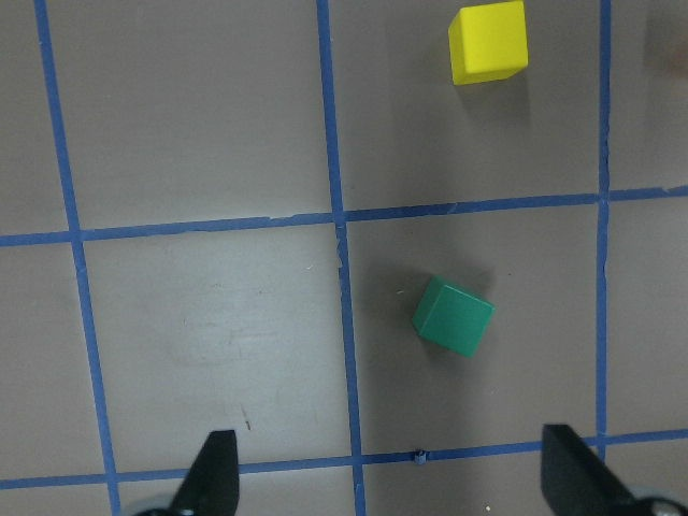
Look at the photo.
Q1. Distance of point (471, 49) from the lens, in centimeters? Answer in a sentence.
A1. Point (471, 49) is at a depth of 38.5 cm.

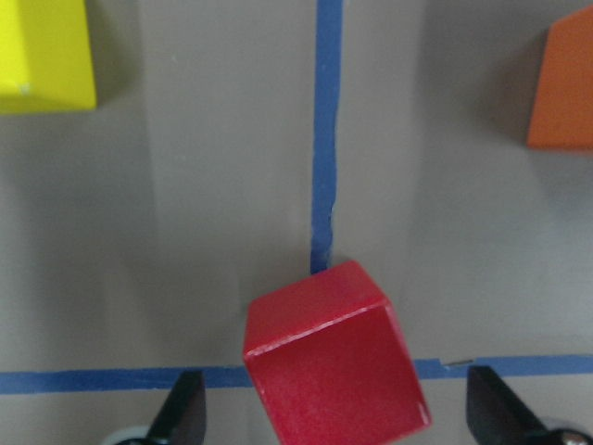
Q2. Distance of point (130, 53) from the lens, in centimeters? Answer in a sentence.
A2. Point (130, 53) is at a depth of 15.7 cm.

